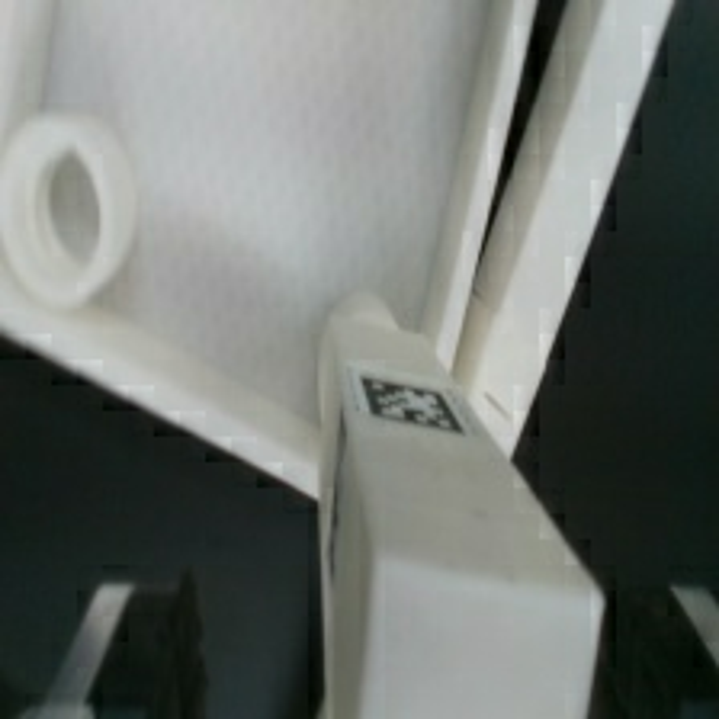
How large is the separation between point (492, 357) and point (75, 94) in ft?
0.50

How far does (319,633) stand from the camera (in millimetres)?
214

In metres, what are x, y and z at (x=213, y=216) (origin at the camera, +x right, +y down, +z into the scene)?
(-0.055, -0.028, 0.184)

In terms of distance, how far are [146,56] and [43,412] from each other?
8.3 centimetres

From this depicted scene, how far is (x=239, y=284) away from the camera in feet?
0.62

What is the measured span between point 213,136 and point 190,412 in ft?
0.18

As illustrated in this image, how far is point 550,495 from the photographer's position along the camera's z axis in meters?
0.22

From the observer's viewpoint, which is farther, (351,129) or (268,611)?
(268,611)

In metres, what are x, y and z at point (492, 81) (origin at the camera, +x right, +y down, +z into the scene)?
(0.042, -0.051, 0.168)

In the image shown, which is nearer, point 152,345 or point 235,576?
point 152,345

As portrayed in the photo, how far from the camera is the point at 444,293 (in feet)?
0.58

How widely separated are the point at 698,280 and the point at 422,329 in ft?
0.40

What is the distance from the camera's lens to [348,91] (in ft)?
0.60

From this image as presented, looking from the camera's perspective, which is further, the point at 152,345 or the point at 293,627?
the point at 293,627

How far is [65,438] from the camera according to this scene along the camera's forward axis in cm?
19.0

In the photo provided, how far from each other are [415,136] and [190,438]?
0.11 metres

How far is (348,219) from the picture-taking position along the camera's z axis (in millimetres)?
190

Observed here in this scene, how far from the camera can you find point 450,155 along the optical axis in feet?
0.63

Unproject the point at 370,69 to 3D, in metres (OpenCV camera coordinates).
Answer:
(0.002, -0.058, 0.184)

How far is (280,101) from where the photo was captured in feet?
0.59

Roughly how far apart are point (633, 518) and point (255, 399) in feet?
0.55
